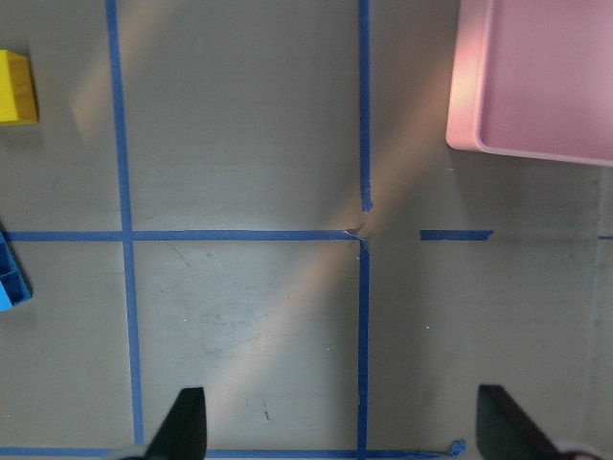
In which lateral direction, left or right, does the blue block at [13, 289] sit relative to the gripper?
left
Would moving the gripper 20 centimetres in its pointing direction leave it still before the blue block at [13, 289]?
yes
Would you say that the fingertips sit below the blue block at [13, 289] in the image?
yes
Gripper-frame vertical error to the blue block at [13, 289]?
3.1 centimetres down
